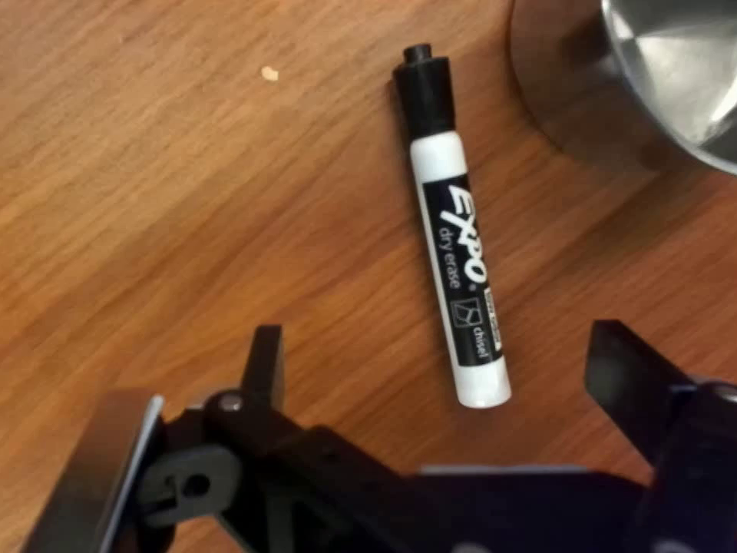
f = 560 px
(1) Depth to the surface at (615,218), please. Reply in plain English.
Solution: From where the picture was taken, the surface at (615,218) is about 20.4 cm away.
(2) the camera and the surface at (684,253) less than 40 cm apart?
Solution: yes
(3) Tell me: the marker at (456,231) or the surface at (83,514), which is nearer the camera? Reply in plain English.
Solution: From the camera's viewpoint, the closer of the marker at (456,231) and the surface at (83,514) is the surface at (83,514).
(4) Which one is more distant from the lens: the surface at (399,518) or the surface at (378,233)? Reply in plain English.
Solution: Measured from the camera, the farther of the surface at (399,518) and the surface at (378,233) is the surface at (378,233).
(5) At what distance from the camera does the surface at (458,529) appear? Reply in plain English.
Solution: From the lens, the surface at (458,529) is about 7.4 cm away.
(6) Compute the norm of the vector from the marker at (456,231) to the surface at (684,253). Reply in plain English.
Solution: As the crow flies, the marker at (456,231) to the surface at (684,253) is 9.2 cm.
